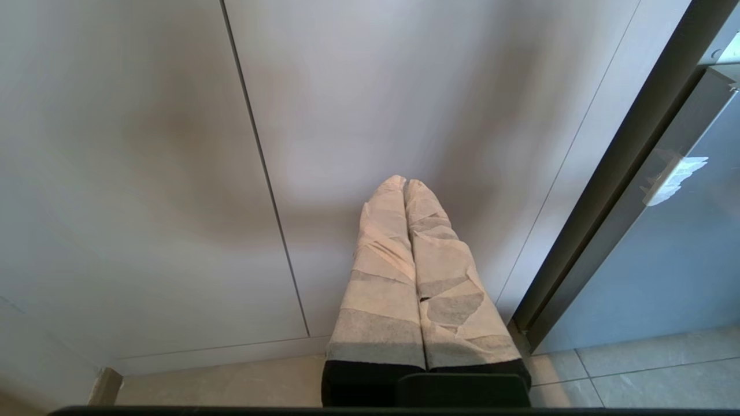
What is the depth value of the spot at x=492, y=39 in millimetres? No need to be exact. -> 435
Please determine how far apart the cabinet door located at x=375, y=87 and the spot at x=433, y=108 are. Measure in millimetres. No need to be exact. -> 85
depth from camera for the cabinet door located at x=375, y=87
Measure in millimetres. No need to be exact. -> 458
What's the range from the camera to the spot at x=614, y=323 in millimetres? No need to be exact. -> 912
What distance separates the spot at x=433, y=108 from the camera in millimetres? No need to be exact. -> 491
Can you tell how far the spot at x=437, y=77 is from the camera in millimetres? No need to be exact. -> 459
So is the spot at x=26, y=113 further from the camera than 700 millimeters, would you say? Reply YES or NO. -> NO.
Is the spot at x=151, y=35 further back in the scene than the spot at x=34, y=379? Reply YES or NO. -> NO.
